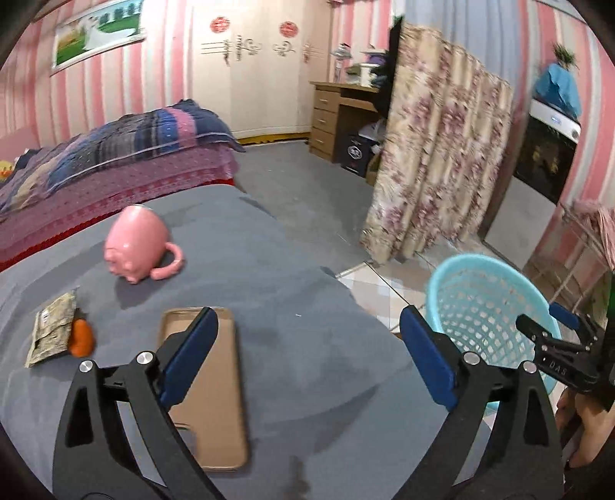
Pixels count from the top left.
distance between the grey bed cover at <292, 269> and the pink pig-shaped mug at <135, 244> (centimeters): 18
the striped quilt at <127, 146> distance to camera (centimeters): 78
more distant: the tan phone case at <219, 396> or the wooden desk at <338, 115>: wooden desk
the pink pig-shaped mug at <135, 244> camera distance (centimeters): 21
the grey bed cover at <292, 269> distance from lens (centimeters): 27
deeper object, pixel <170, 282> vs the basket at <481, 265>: basket at <481, 265>
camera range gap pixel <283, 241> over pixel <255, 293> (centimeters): 8
